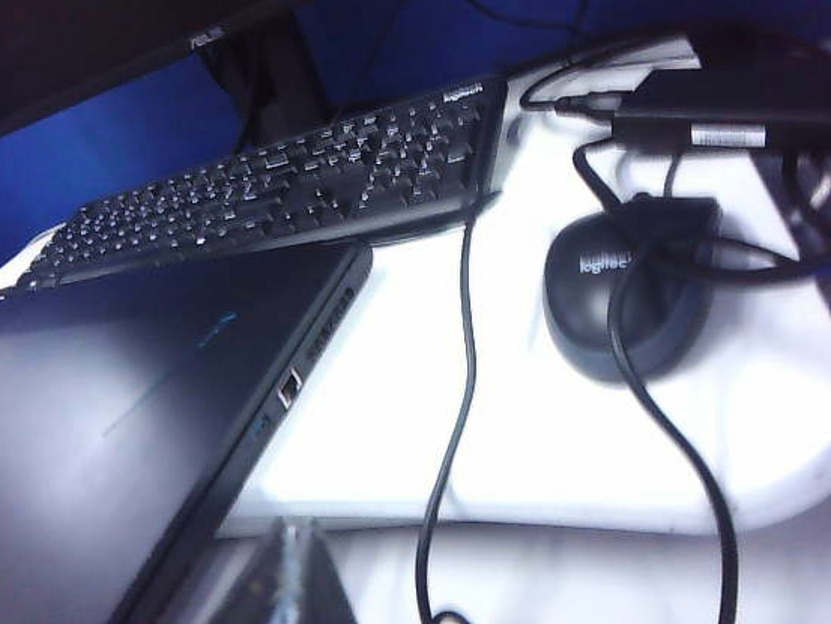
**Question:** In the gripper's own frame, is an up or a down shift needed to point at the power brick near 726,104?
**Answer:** Down.

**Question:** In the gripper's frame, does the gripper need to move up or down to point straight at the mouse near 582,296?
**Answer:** Down.

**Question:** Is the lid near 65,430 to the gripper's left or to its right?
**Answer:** Left.

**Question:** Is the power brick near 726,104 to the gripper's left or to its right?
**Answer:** Right.

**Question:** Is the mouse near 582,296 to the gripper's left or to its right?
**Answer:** Right.

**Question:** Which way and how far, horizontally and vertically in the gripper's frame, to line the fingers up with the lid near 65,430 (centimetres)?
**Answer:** 14 centimeters left and 16 centimeters down.

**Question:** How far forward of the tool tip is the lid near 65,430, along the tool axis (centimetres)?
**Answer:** Approximately 18 centimeters.

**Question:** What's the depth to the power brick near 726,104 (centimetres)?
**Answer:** Approximately 34 centimeters.

